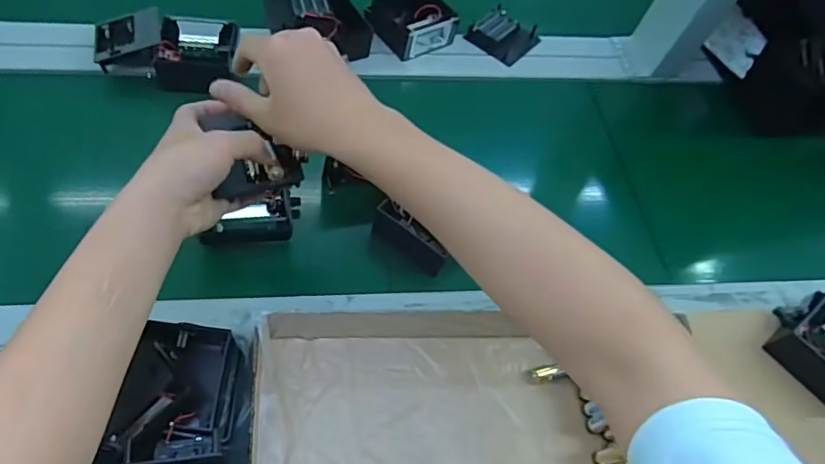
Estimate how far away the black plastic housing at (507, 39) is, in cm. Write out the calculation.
Endpoints: (477, 20), (527, 52)
Real size ≈ 8.1 cm
Apparent size = √((527 − 477)² + (52 − 20)²) = 59 px
Focal length ≈ 550 px
Distance = focal length × real size ÷ apparent size = 550 × 8.1 ÷ 59 = 75.5 cm
